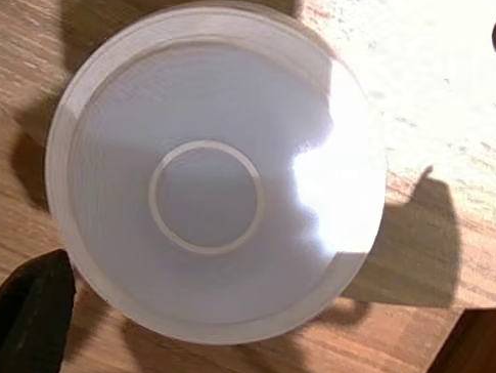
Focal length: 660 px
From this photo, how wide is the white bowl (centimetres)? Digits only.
7.4

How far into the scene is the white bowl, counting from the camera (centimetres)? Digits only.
14.5

